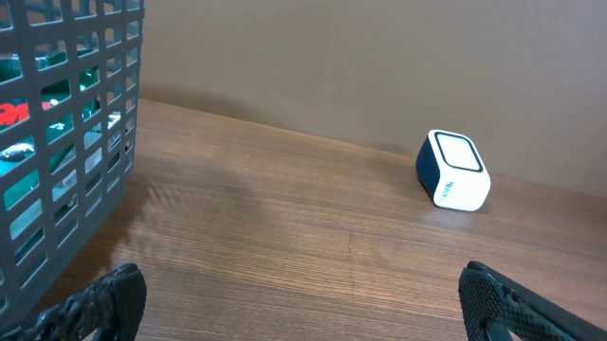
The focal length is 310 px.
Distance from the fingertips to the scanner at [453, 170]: 45 centimeters.
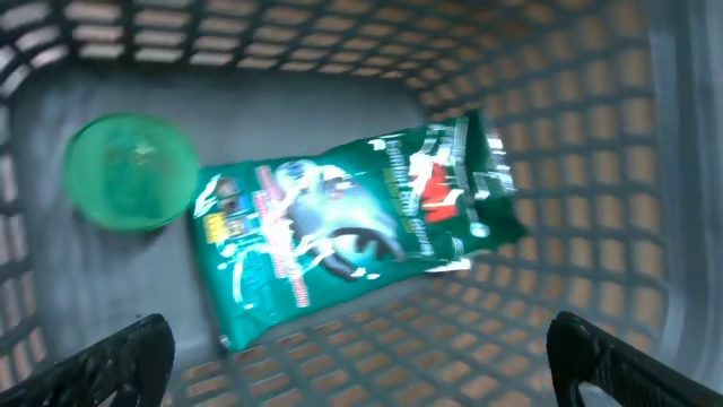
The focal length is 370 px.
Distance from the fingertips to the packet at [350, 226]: 22 centimeters.
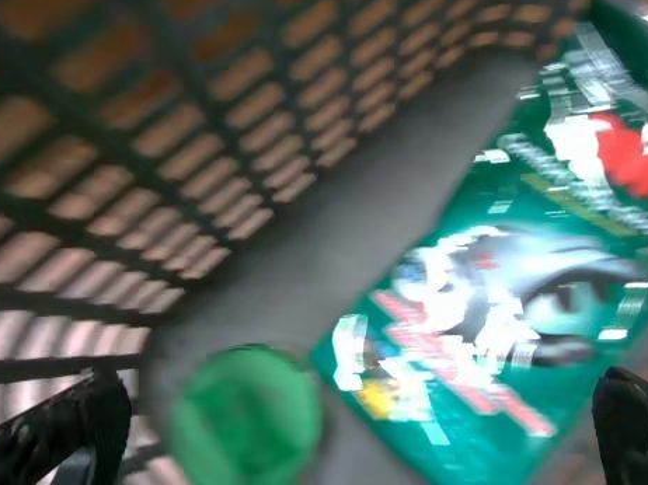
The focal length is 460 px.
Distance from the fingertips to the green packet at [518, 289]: 18 centimeters.
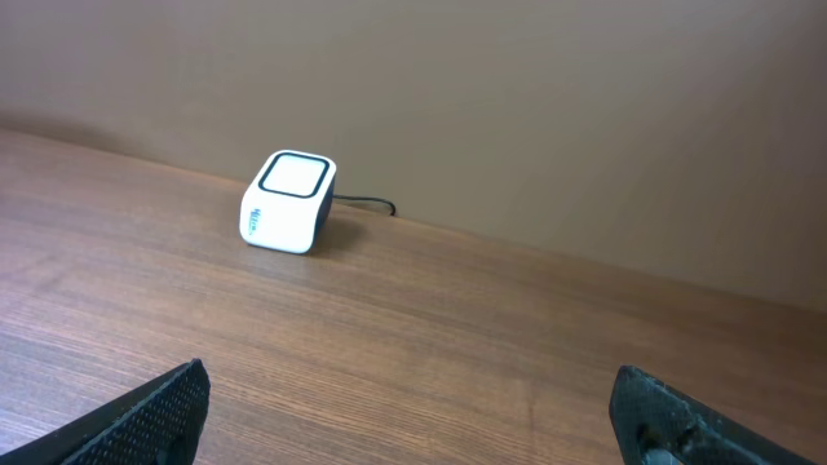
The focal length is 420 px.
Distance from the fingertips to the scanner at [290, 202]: 42 centimeters.
